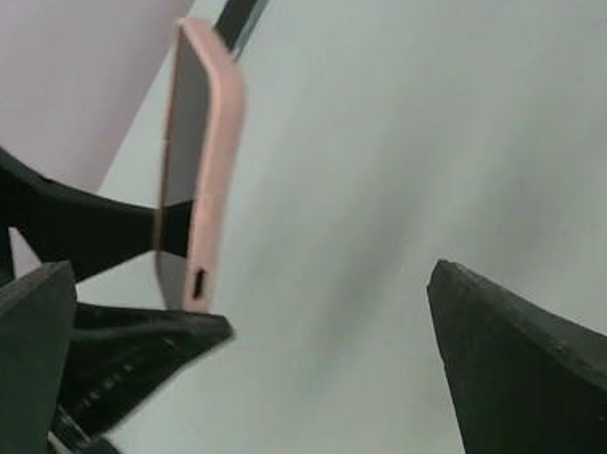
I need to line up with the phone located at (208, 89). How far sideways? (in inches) 0.7 inches left
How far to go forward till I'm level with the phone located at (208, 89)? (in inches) ~3.9 inches
